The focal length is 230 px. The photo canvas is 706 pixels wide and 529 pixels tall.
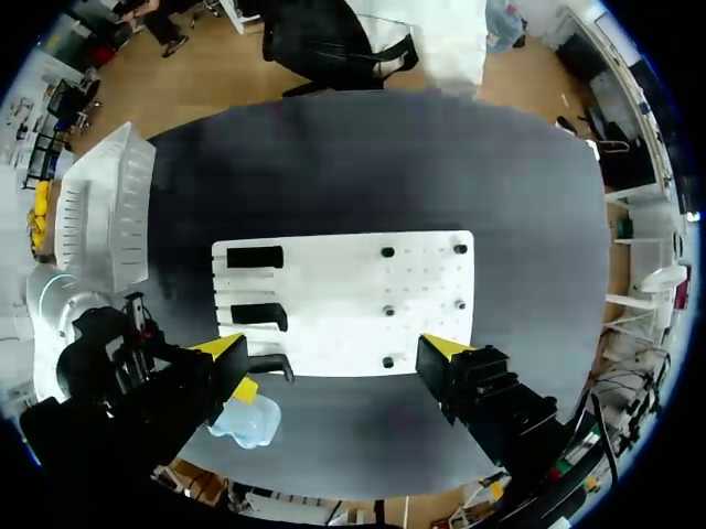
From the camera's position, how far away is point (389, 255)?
0.740 feet

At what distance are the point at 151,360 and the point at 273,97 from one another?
1.315 metres

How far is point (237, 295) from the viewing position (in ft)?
0.803

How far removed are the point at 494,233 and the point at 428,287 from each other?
108mm

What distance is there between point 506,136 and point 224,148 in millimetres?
378

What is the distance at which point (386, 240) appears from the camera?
0.233m

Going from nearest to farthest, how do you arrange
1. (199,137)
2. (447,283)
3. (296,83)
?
(447,283)
(199,137)
(296,83)

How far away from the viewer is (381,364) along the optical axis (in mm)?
237

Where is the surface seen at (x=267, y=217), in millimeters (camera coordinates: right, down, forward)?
(-81, -44, 249)

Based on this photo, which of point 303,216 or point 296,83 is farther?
point 296,83

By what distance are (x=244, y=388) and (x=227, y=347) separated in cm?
5.7

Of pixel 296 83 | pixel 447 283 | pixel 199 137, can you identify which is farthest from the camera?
pixel 296 83

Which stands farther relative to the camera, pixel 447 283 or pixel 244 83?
pixel 244 83

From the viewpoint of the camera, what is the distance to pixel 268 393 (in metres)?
0.255

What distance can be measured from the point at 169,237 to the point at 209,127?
0.164 metres

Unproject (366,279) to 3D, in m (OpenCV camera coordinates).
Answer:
(0.027, 0.023, 0.235)

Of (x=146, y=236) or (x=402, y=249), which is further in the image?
(x=146, y=236)

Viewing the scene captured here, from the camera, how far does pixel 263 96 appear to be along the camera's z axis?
101.2cm

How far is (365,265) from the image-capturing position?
0.772 feet

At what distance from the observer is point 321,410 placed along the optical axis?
0.251m

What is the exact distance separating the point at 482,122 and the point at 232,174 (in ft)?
1.081

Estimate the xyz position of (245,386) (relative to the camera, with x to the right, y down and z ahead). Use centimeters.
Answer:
(-6.2, 8.5, 12.8)

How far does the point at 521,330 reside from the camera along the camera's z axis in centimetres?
23.1
